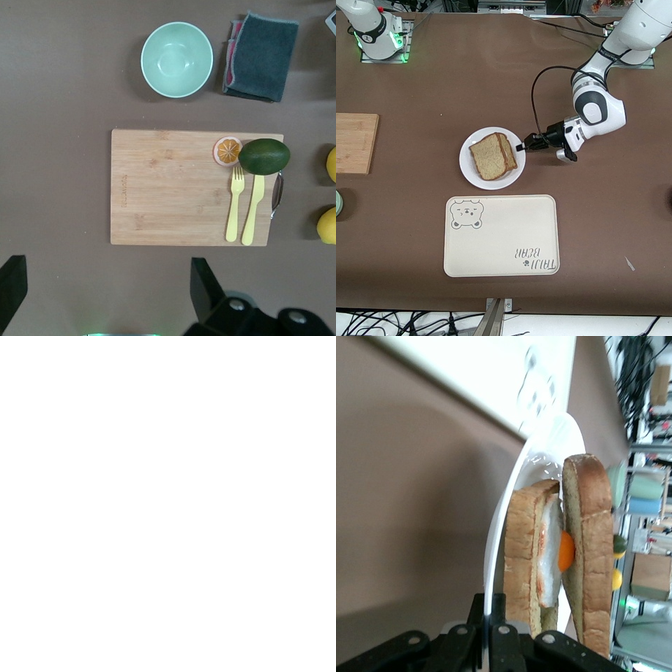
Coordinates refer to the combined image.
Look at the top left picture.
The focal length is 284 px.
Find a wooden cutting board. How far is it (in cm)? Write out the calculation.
Position in the image: (172, 189)
Endpoints: (194, 245), (197, 131)
Span in pixels = sqrt((197 - 194)^2 + (245 - 131)^2) = 114 px
True span ≈ 23.6 cm
Distance from the camera = focal length * true span / span in pixels = 284 * 23.6 / 114 = 58.8 cm
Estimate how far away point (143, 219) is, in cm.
57.3
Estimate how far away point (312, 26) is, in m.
0.50
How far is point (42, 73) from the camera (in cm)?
52.0
